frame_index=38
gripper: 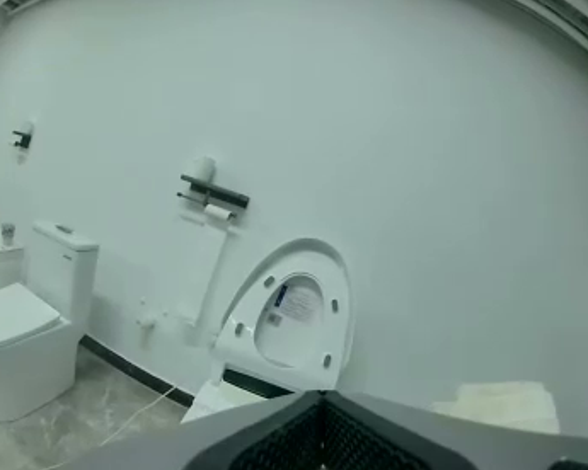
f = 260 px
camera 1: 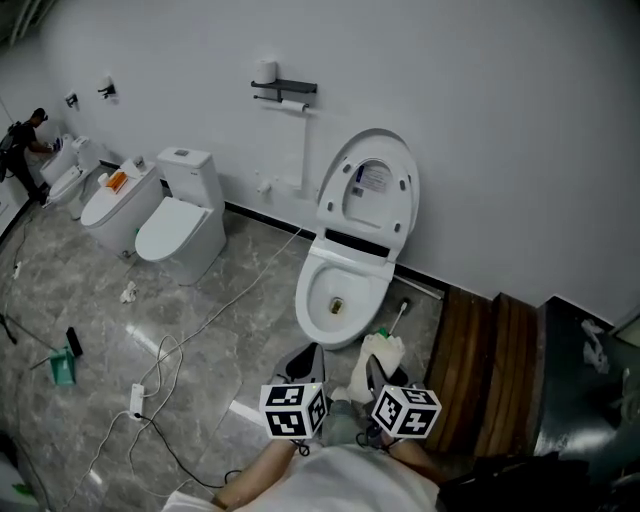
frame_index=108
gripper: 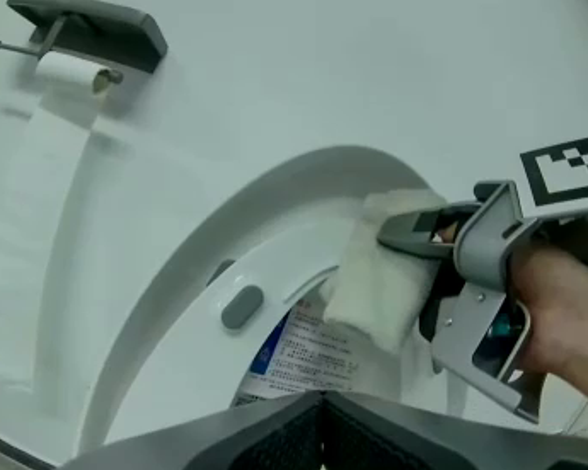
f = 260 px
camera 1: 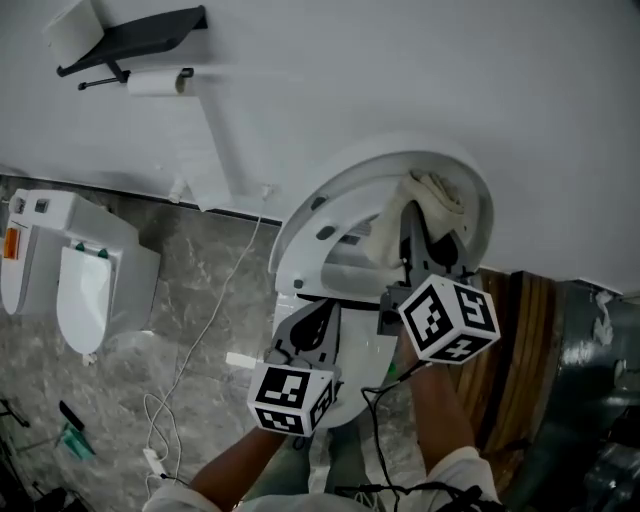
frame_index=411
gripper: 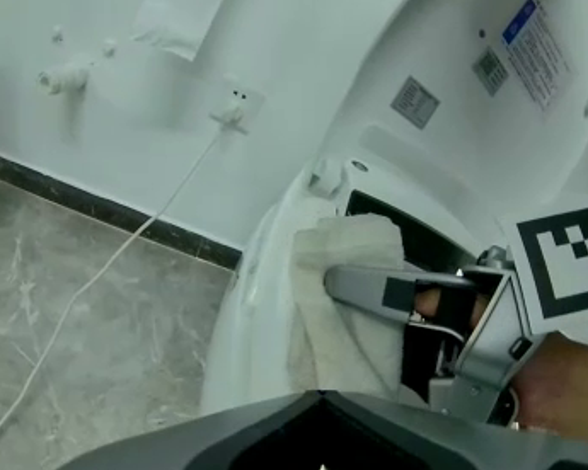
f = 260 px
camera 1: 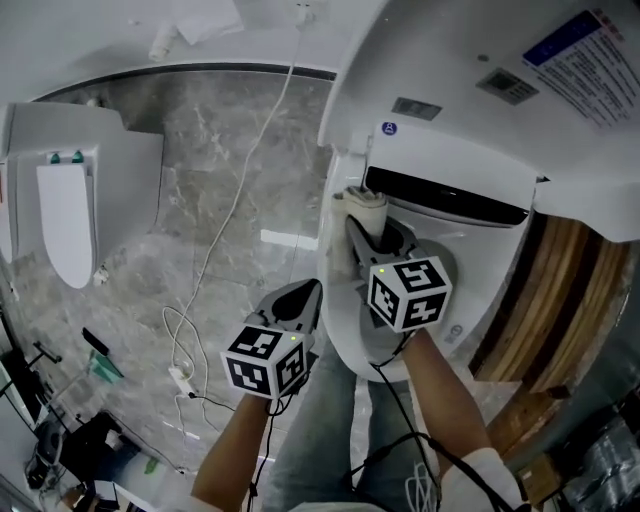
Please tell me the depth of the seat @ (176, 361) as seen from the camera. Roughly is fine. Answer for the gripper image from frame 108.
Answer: Around 0.16 m
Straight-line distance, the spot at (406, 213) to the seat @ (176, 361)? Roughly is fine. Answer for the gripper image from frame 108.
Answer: Around 0.21 m
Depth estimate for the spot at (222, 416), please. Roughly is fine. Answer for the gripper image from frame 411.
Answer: Around 0.08 m
